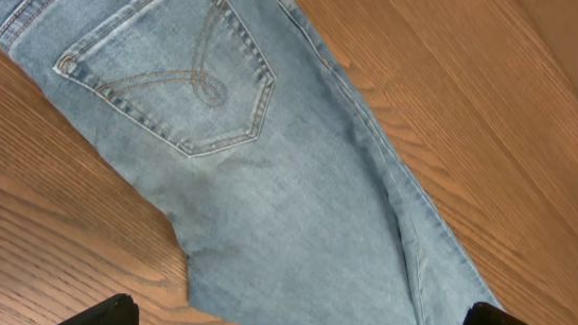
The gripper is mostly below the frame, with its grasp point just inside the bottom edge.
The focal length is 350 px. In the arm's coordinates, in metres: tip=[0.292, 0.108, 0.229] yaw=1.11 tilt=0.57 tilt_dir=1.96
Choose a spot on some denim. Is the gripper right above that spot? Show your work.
Denim: at (202, 88)
Spot straight below the gripper: (200, 220)
Offset right in the image: about 0.001 m
Offset up in the image: about 0.119 m
Image right, in the arm's axes = (cos(yaw), sin(yaw)) = (cos(1.11), sin(1.11)) = (0.445, 0.896)
Image up, in the arm's axes = (-sin(yaw), cos(yaw)) = (-0.896, 0.445)
Move = offset right * image right + offset up * image up = 0.001 * (0.445, 0.896) + 0.119 * (-0.896, 0.445) = (-0.106, 0.054) m
New position = tip + move = (0.292, 0.108) + (-0.106, 0.054) = (0.186, 0.162) m
Distance to move = sqrt((-0.106)^2 + 0.054^2) = 0.119 m
Lined up (within 0.02 m)? 0.119 >= 0.02, so no
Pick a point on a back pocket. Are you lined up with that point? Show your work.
Back pocket: at (171, 62)
Spot straight below the gripper: (200, 220)
Offset right in the image: about -0.025 m
Offset up in the image: about 0.140 m
Image right, in the arm's axes = (cos(yaw), sin(yaw)) = (cos(1.11), sin(1.11)) = (0.445, 0.896)
Image up, in the arm's axes = (-sin(yaw), cos(yaw)) = (-0.896, 0.445)
Move = offset right * image right + offset up * image up = -0.025 * (0.445, 0.896) + 0.140 * (-0.896, 0.445) = (-0.137, 0.040) m
New position = tip + move = (0.292, 0.108) + (-0.137, 0.040) = (0.155, 0.148) m
Distance to move = sqrt((-0.137)^2 + 0.040^2) = 0.143 m
Lined up (within 0.02 m)? 0.143 >= 0.02, so no
